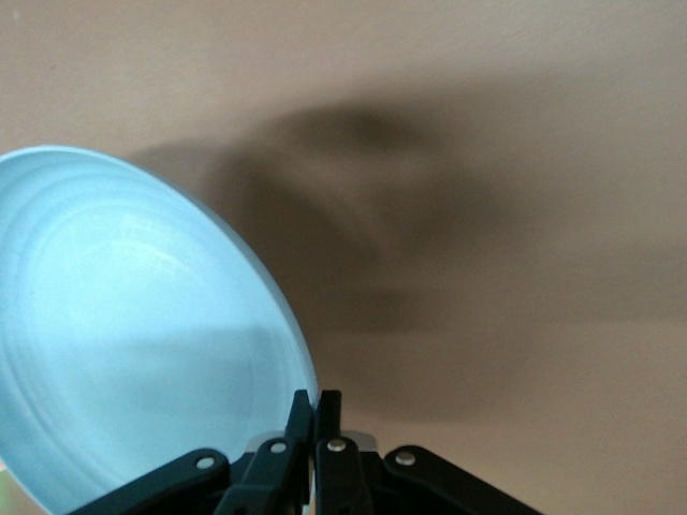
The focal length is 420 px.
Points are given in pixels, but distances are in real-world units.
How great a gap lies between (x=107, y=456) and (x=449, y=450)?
7.61 inches

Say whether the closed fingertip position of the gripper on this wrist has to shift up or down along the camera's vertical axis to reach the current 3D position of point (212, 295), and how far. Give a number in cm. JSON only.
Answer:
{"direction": "up", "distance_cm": 4.4}

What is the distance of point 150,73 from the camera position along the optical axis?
0.222 metres

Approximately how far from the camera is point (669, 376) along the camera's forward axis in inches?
7.89

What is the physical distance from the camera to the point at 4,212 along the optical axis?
6.82 inches

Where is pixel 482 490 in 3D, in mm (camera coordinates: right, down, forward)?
(32, 54, 95)

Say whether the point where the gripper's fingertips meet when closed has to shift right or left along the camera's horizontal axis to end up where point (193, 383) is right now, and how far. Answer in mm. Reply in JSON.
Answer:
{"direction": "left", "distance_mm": 60}

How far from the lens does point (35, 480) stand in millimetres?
203

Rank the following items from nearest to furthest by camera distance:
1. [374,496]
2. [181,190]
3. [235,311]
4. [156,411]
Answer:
[374,496], [181,190], [235,311], [156,411]

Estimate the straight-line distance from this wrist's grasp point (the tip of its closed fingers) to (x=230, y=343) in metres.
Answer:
0.049

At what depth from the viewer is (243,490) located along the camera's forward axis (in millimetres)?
91

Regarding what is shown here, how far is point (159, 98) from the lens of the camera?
226 mm

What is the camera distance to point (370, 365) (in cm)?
25.1

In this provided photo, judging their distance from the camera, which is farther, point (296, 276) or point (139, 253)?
point (296, 276)

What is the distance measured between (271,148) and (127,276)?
94 millimetres

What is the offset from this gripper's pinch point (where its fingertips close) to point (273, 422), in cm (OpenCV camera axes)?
(-2.1, 1.2, 1.7)

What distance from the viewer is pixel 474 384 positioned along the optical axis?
23.5cm

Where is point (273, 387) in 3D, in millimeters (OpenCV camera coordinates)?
(-31, 55, 178)

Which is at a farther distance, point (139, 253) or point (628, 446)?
point (628, 446)

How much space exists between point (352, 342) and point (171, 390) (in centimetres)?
10.2

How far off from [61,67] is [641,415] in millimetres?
371

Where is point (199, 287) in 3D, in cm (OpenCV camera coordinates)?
(-6.2, 1.2, 17.5)

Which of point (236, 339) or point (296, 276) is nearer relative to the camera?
point (236, 339)

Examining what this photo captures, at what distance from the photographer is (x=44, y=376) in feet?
0.679

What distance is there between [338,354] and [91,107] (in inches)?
8.16

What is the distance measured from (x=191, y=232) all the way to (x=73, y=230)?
5.8 centimetres

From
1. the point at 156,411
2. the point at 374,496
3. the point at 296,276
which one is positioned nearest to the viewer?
the point at 374,496
